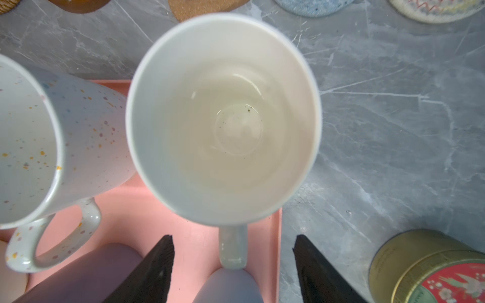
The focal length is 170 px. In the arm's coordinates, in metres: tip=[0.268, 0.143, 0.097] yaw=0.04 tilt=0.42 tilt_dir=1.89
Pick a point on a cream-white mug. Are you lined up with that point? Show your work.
Cream-white mug: pixel (66, 159)
Going straight down, the gripper lands at: (244, 193)
Error right in the image ≈ -0.086 m
Error up in the image ≈ 0.044 m
Image right, in the arm's axes = (cos(yaw), sin(yaw)) = (cos(0.04), sin(0.04)) = (0.999, 0.040)
Image up, in the arm's axes = (-sin(yaw), cos(yaw)) = (-0.040, 0.999)
Move = error right * image right + error up * image up = -0.086 * (0.999, 0.040) + 0.044 * (-0.040, 0.999) = (-0.088, 0.041) m
Target = tip + move = (0.268, 0.143) + (-0.088, 0.041) = (0.180, 0.184) m
Length of the move = sqrt((-0.088)^2 + 0.041^2) = 0.097 m
Lined up (within 0.02 m)? 0.097 >= 0.02, so no
